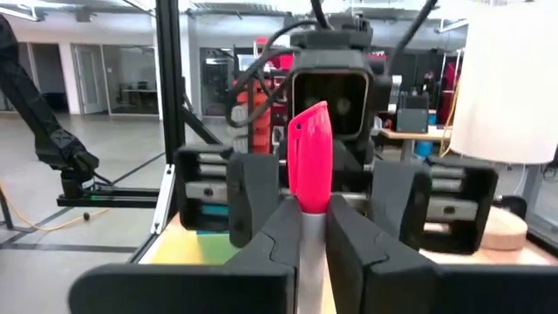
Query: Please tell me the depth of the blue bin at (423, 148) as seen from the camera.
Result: about 144.2 inches
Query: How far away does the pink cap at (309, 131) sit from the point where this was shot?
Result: about 3.9 inches
